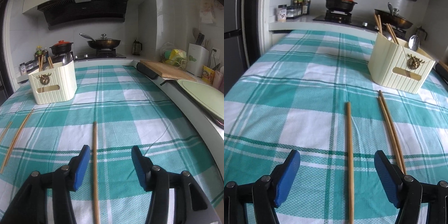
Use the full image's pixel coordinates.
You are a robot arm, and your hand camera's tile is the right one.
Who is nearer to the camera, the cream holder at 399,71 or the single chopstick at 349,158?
the single chopstick
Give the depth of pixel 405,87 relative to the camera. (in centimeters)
33.1 centimeters
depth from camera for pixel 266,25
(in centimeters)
54.8 centimeters
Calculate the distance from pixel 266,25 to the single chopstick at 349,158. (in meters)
0.789 meters
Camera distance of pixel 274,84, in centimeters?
27.1 centimeters
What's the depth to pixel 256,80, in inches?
10.8 inches
